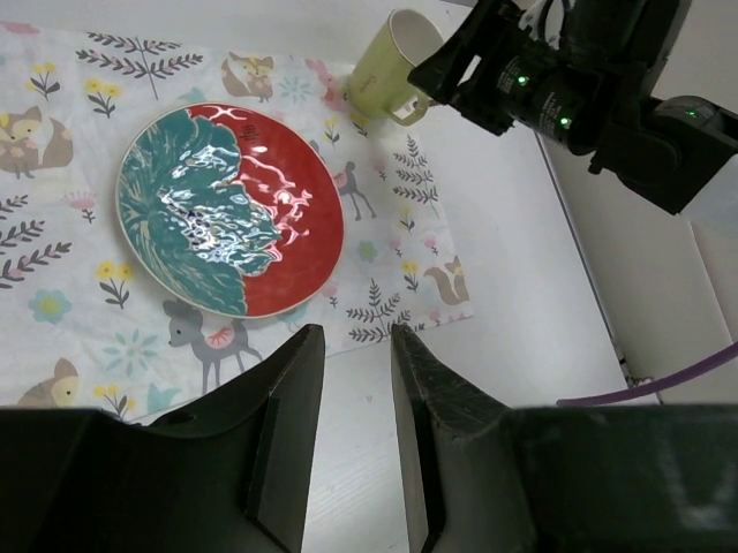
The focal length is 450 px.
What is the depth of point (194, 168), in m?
0.422
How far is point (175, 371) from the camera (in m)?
0.380
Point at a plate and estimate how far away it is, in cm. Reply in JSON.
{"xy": [228, 202], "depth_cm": 43.5}
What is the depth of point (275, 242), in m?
0.449
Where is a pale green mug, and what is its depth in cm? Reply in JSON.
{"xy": [408, 39], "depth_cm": 51.3}
